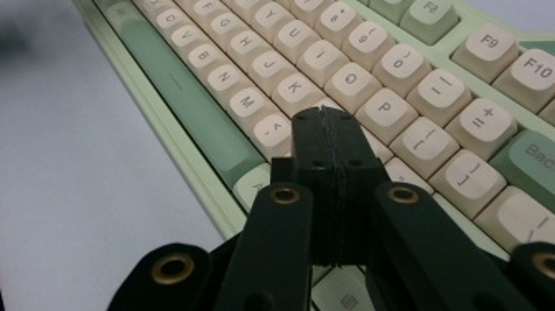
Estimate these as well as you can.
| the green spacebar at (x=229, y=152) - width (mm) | 17 |
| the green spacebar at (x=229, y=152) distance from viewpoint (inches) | 5.7 |
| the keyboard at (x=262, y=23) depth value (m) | 0.175 |
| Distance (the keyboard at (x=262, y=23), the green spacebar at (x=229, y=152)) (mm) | 68 |
